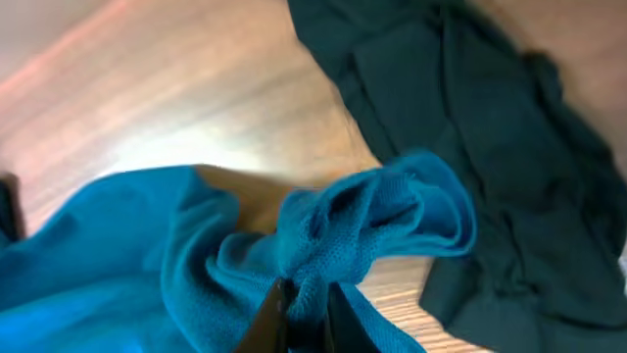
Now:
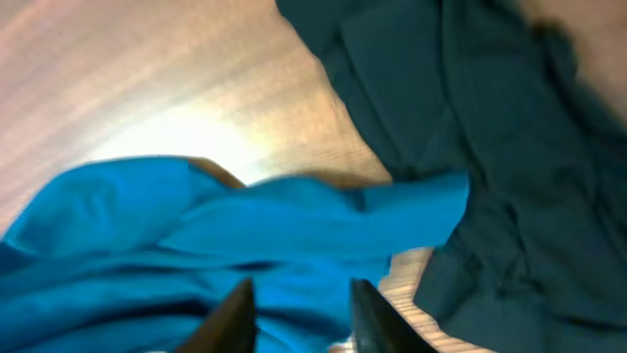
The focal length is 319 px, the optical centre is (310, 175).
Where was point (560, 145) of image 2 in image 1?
[550, 159]
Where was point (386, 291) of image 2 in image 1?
[393, 295]
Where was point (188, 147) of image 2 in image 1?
[211, 158]
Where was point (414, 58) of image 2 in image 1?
[419, 81]
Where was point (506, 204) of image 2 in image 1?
[503, 212]
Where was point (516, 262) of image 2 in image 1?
[513, 265]
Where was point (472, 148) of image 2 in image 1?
[471, 161]
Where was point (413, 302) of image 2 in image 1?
[419, 305]
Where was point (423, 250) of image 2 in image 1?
[427, 256]
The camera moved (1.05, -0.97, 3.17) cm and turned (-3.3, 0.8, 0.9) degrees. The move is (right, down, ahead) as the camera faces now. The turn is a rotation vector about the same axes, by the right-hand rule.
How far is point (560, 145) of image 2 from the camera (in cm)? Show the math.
Same point in image 1: (550, 159)
Lens distortion: small
With the camera's turn undone = (550, 159) rotated by (3.3, -0.8, -0.9) degrees = (544, 137)
Parallax in x = 544 − 560 = -16 px
Pixels from centre = 544 − 310 = 234 px
Depth = (focal length × move right − pixels from centre × move ahead) ÷ parallax = (319 × 1.05 − 234 × 3.17) ÷ (-16) = (334.95 − 741.78) ÷ (-16) = -406.83 ÷ (-16) = 25.4 cm
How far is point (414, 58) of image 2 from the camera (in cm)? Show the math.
Same point in image 1: (419, 81)
Lens distortion: small
With the camera's turn undone = (419, 81) rotated by (3.3, -0.8, -0.9) degrees = (414, 59)
Parallax in y = 59 − 58 = 1 px, too small to triangulate
Depth by eye ≈ 26.7 cm
